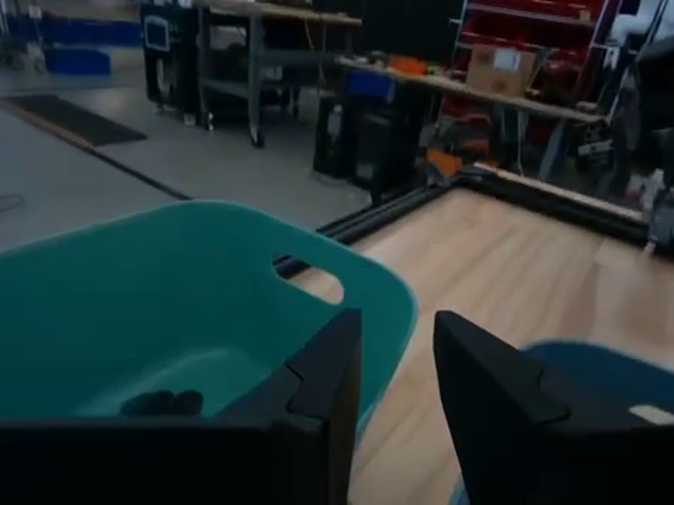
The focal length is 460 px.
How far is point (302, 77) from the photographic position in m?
4.05

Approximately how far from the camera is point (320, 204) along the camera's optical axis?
9.351ft

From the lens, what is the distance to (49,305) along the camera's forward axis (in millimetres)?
256

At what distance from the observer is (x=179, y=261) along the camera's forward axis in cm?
31.4

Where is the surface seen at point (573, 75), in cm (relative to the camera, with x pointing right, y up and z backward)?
(154.1, 115.6, -286.3)

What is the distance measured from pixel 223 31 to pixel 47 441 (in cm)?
442.4

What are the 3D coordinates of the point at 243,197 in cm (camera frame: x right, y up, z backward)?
(-56.3, 33.6, -280.5)

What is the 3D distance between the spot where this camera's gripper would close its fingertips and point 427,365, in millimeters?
279

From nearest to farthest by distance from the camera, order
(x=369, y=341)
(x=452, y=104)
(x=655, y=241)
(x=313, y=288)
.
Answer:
(x=369, y=341) → (x=313, y=288) → (x=655, y=241) → (x=452, y=104)

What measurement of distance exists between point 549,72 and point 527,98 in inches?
8.41

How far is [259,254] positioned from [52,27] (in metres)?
5.37

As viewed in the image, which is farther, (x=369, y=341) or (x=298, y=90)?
(x=298, y=90)

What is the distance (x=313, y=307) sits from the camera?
305 millimetres

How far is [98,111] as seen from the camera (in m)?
3.99

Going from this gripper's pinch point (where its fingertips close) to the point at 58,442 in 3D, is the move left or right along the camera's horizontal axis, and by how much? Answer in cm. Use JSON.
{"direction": "left", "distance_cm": 3.7}

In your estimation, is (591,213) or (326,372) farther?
(591,213)

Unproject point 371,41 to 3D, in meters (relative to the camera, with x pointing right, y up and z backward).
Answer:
(0.316, 1.915, -4.114)

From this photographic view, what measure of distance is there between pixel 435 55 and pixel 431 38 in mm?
151

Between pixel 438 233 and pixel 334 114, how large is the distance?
2.72 meters

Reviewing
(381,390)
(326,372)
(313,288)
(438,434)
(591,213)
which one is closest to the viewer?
(326,372)

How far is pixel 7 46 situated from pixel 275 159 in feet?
10.07

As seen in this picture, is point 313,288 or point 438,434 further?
point 313,288

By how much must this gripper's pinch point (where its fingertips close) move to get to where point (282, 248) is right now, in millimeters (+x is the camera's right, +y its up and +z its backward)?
(-53, 22, -201)

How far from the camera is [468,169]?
816 millimetres

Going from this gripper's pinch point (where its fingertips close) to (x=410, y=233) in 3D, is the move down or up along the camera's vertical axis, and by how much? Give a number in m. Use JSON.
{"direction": "up", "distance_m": 0.045}

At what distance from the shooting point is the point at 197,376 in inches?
13.04

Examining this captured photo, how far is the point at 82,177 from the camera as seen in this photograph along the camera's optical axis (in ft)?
9.09
